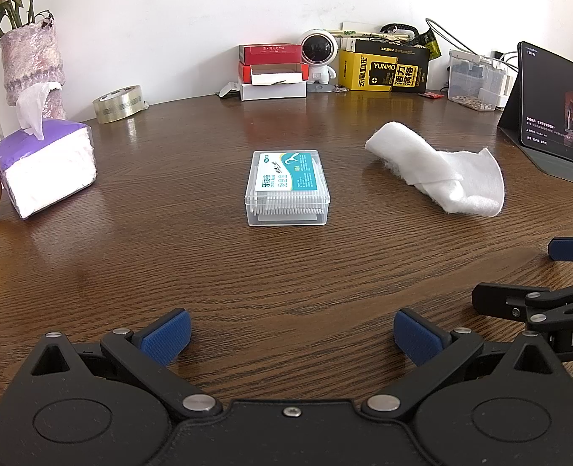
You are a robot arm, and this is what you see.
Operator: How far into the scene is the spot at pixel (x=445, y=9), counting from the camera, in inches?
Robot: It's about 21.9 in away.
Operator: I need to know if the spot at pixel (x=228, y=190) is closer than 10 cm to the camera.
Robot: No.
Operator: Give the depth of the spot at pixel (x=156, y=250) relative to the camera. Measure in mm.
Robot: I'd say 201 mm.
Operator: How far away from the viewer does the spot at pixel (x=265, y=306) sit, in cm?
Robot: 16.4 cm from the camera.
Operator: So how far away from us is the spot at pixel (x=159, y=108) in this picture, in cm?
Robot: About 51.2 cm from the camera.
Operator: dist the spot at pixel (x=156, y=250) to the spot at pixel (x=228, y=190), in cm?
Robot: Just about 8.6 cm.
